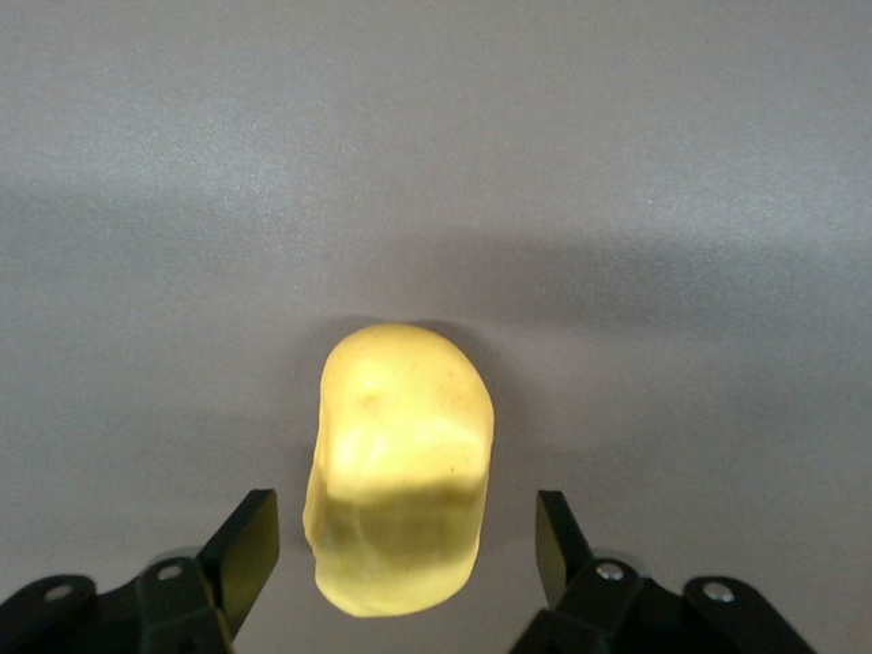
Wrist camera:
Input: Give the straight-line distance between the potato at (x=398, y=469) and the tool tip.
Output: around 3.0 centimetres
